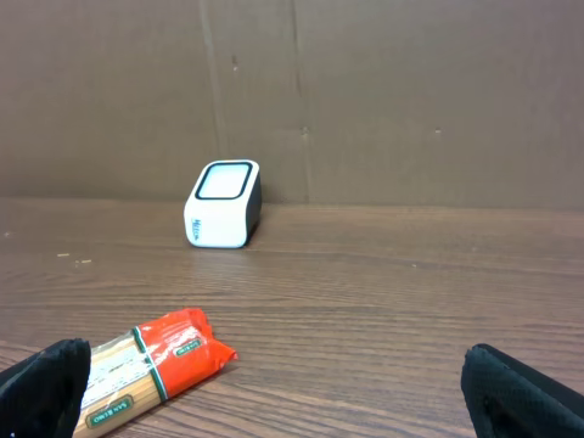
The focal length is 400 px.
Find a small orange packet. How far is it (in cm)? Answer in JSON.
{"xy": [167, 354], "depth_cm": 32.0}
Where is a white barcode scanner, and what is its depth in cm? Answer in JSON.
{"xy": [224, 200], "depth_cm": 53.9}
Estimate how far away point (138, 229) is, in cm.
63.6
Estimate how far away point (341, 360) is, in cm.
34.1
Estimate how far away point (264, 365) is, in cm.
34.4
